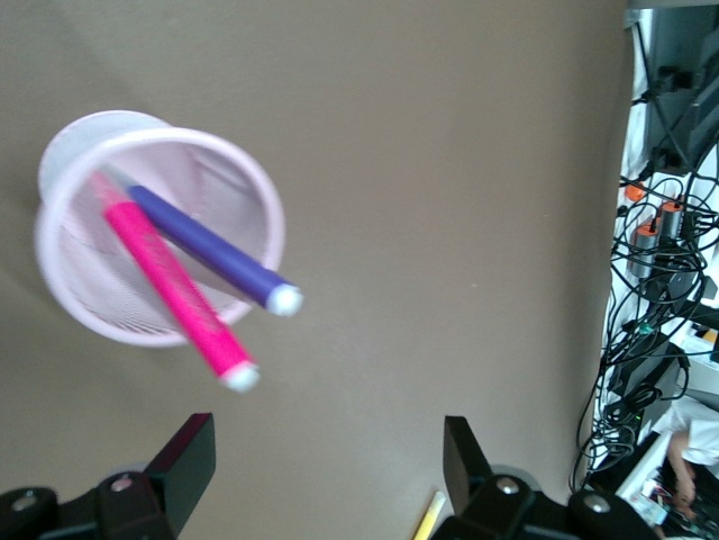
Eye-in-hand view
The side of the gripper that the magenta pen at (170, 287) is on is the left.
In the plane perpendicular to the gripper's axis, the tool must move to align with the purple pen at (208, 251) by 51 mm left and 66 mm up.
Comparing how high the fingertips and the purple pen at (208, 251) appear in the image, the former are lower.
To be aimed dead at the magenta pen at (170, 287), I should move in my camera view up.
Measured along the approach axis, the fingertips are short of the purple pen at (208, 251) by 18 mm.
